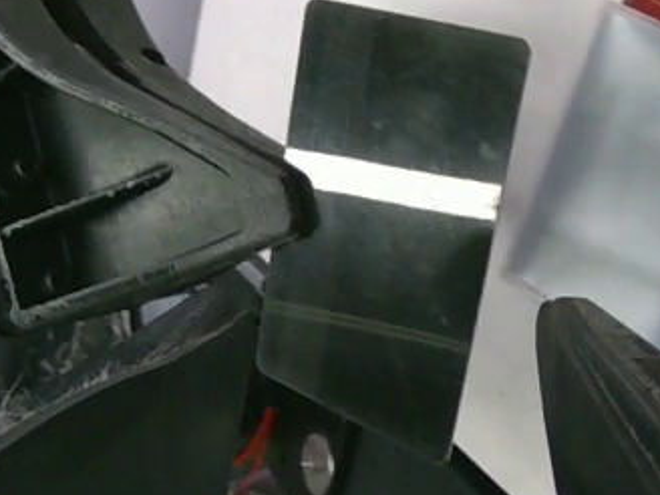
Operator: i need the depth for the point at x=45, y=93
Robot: 22.8 centimetres
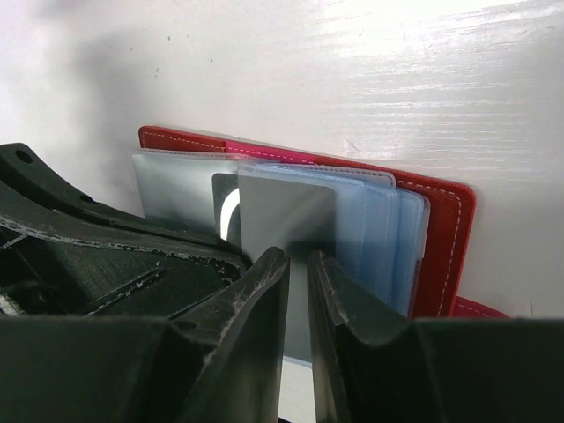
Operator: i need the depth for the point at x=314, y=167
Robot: 14.4 centimetres
